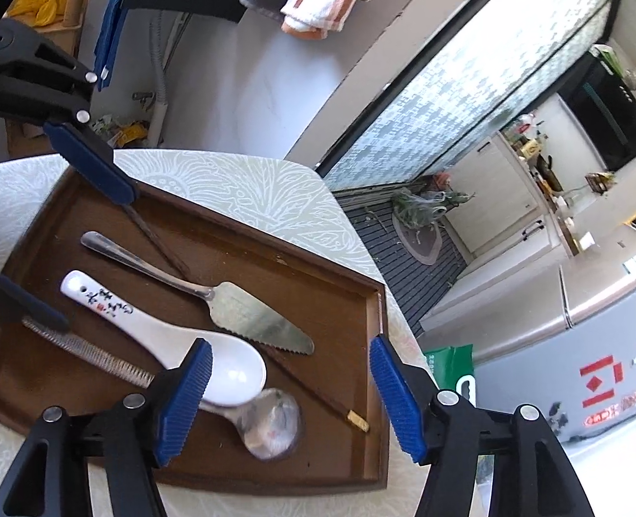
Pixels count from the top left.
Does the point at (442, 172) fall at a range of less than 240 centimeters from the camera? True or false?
true
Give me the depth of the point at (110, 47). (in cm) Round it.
about 49 centimeters
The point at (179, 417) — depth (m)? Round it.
about 0.07 meters
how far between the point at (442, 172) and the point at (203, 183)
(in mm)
about 1820 millimeters
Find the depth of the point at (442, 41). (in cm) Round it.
about 53 centimeters
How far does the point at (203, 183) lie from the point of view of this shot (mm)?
about 242 millimeters
